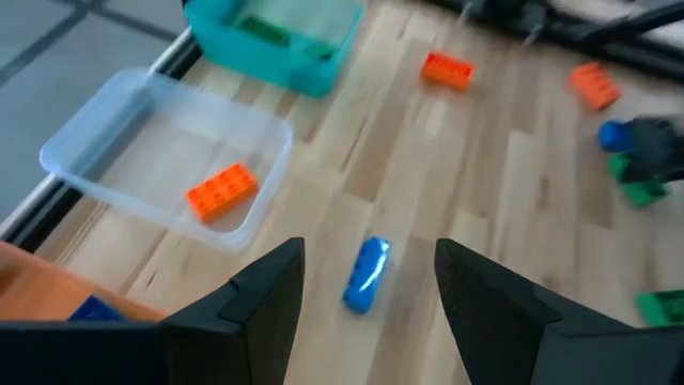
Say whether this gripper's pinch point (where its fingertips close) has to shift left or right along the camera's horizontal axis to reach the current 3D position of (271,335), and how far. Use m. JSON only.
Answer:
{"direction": "left", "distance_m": 0.025}

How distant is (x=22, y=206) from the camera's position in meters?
0.318

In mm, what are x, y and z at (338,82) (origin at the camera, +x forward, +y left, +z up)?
(450, 8, 147)

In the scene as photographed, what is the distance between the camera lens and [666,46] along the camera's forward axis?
535 millimetres

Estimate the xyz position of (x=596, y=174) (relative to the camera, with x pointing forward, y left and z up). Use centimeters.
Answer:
(42.5, -31.3, 2.6)

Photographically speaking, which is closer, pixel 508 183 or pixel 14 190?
pixel 508 183

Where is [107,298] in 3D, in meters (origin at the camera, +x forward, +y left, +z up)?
(0.292, 0.202, -0.088)

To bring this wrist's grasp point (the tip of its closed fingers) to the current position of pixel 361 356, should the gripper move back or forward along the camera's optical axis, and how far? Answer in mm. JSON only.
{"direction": "forward", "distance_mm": 195}

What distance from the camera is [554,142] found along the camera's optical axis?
442 millimetres

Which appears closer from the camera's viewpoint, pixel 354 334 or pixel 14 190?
pixel 354 334

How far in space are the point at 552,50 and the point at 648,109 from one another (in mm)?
158

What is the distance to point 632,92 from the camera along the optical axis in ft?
1.658

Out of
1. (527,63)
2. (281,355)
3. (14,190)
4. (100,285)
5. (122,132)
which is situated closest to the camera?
(281,355)

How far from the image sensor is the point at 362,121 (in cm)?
42.5

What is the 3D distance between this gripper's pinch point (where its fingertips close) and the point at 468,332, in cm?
3.5

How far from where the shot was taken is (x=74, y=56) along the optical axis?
1.489 m

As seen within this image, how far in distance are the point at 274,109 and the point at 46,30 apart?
5.916 ft

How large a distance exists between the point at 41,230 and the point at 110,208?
56 mm

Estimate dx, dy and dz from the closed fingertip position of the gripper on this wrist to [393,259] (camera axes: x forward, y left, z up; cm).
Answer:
(23.9, -3.9, -4.5)

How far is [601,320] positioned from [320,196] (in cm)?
31.9

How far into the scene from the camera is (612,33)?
1.651ft

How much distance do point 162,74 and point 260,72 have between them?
114 millimetres

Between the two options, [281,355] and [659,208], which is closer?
[281,355]

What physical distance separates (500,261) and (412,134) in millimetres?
177

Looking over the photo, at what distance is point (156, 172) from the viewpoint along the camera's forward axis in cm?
36.1

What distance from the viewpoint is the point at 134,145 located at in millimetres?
371

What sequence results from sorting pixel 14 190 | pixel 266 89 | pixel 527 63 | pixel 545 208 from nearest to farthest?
pixel 545 208 < pixel 266 89 < pixel 527 63 < pixel 14 190
